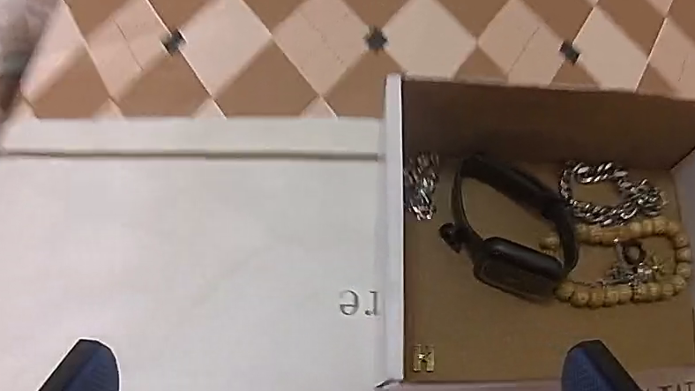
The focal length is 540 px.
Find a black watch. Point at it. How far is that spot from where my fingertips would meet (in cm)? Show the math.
Where the fingertips would meet: at (334, 327), depth ≈ 13.1 cm
Black watch: at (506, 266), depth ≈ 22.4 cm
Ahead = object depth - fingertip depth = 22.4 - 13.1 = 9.3 cm
Right of the fingertips ≈ 7.4 cm
Down from the fingertips ≈ 0.0 cm
Distance = sqrt(ahead^2 + right^2 + down^2) = sqrt(9.3^2 + 7.4^2 + 0.0^2) = 11.9 cm
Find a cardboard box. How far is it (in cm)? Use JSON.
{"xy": [452, 329], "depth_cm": 24.2}
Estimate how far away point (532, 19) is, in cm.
31.5
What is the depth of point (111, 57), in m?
0.304
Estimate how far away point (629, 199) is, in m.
0.262
